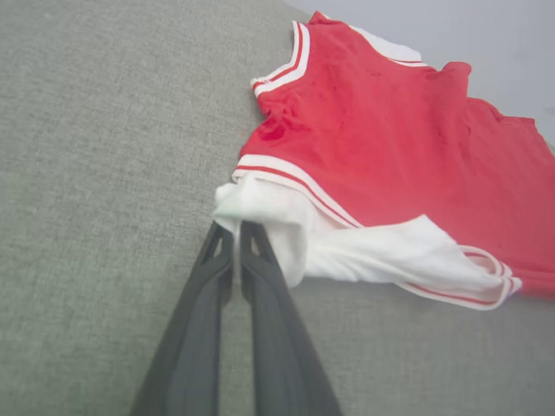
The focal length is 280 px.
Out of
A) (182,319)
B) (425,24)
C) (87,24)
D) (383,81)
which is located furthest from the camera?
(425,24)

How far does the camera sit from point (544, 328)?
22.3 centimetres

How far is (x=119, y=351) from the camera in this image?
0.10 meters

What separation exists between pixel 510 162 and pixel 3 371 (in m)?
0.43

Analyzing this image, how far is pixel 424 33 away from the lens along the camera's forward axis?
1.867ft

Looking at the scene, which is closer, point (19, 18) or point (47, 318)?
point (47, 318)

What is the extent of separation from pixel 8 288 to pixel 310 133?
178 mm

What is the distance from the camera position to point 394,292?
0.579 feet

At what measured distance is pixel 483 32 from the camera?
0.57 metres

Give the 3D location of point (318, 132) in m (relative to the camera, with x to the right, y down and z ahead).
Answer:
(0.028, -0.053, 0.200)

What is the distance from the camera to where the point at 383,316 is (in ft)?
0.55

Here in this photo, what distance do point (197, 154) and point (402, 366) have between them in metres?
0.16

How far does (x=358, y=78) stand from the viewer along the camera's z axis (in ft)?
0.83

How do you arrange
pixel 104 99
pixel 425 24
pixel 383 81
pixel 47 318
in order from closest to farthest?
pixel 47 318 → pixel 104 99 → pixel 383 81 → pixel 425 24

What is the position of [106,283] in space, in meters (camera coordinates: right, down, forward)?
(-0.071, 0.031, 0.111)

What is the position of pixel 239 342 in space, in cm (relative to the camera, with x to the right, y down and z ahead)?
(-1.7, 6.0, 12.8)

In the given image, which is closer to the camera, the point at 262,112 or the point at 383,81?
the point at 262,112

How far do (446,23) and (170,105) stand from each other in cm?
62.1

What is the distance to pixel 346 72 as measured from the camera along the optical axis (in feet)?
0.82

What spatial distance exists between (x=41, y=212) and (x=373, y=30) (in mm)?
639

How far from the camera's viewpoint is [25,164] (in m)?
0.12

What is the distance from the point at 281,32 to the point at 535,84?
691 mm

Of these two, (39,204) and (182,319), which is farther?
(39,204)
